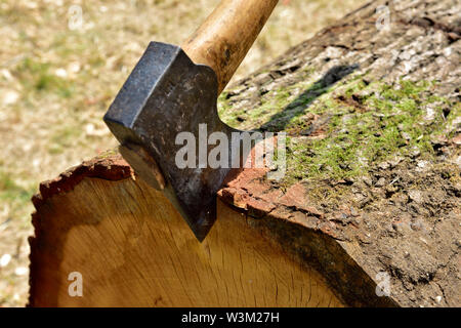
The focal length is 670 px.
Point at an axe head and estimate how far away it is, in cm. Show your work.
Position in the image: (163, 120)
Endpoints: (151, 44), (200, 239)
Apparent size = sqrt((200 - 151)^2 + (239 - 44)^2) = 201 px
Physical size ≈ 17.1 cm
Distance = focal length * physical size / apparent size = 670 * 17.1 / 201 = 57.0 cm
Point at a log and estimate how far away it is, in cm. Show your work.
Position in the image: (156, 249)
Endpoints: (36, 224), (340, 301)
Apparent size = sqrt((340 - 36)^2 + (301 - 224)^2) = 314 px
Physical size ≈ 32.1 cm
Distance = focal length * physical size / apparent size = 670 * 32.1 / 314 = 68.5 cm
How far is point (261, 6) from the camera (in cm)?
66.3
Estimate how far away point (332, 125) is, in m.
0.69
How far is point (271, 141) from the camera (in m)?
0.66
